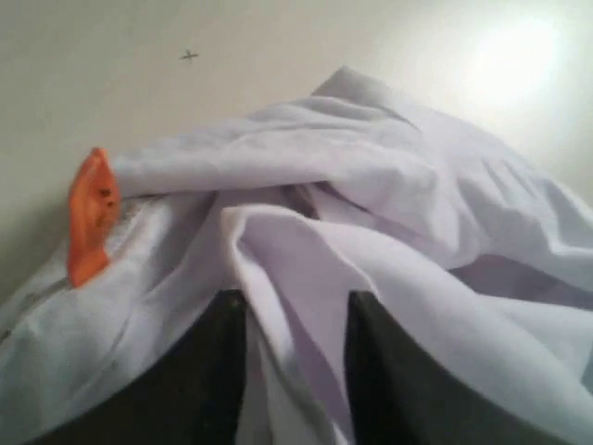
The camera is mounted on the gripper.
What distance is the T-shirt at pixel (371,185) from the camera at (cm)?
It's about 18.5 cm away.
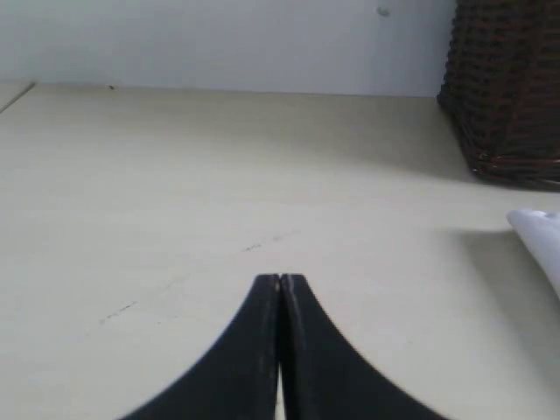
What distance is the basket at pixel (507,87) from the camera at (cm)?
It's about 42.3 cm away.
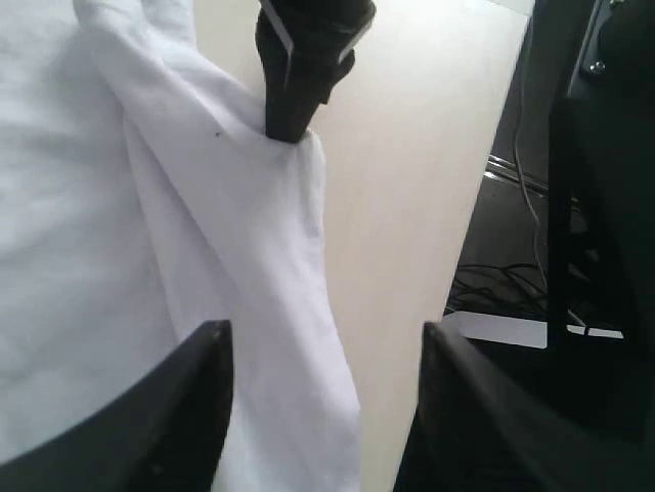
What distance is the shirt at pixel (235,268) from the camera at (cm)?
It's about 28.5 cm away.
